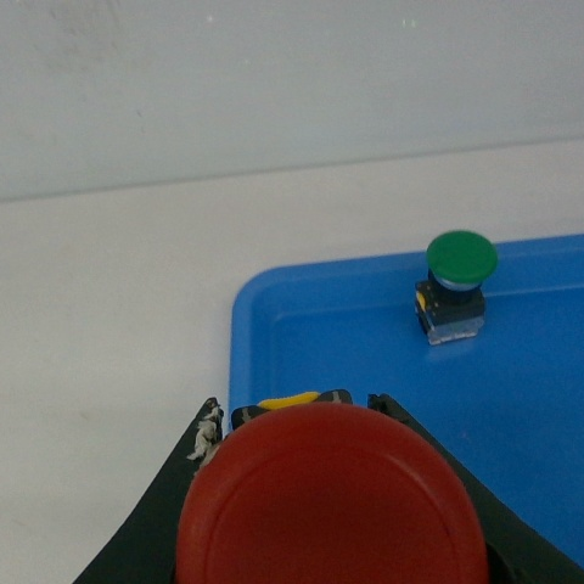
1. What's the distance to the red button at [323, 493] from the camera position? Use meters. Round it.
The camera sees the red button at [323, 493] at a depth of 0.06 meters.
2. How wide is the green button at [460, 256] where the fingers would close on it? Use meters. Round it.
The width across the green button at [460, 256] works out to 0.04 meters.
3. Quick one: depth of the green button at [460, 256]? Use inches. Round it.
From where the picture was taken, the green button at [460, 256] is about 11 inches away.
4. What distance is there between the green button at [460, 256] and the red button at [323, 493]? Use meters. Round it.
In the real scene, the green button at [460, 256] and the red button at [323, 493] are separated by 0.25 meters, point to point.
